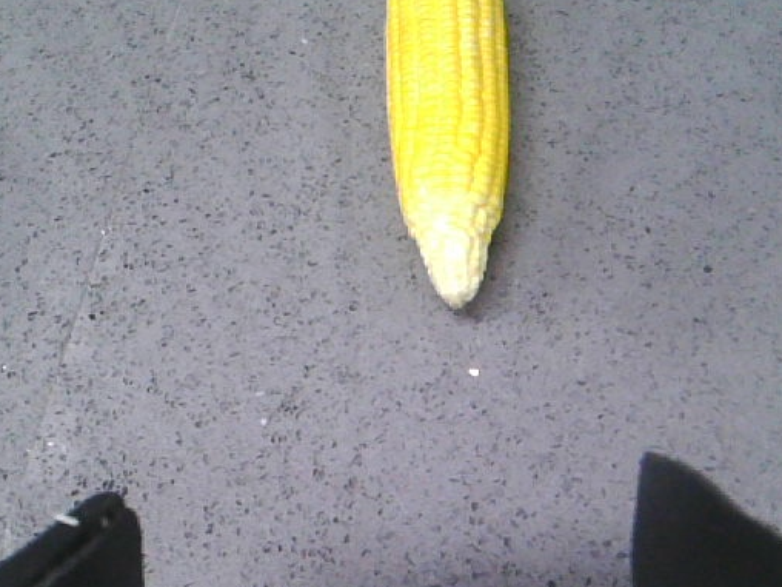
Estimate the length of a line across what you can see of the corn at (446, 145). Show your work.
Actual size: about 4.5 cm
Edge pixels: (390, 145), (508, 145)
Apparent size = 508 - 390 = 118 px
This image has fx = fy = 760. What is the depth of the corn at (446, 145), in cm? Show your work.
Depth = focal length * actual size / apparent size = 760 * 4.5 / 118 = 29.0 cm
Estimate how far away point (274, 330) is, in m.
0.281
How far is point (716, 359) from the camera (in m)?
0.276
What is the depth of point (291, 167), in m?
0.320
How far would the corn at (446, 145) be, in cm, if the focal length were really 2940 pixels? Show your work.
Depth = focal length * actual size / apparent size = 2940 * 4.5 / 118 = 112.1 cm
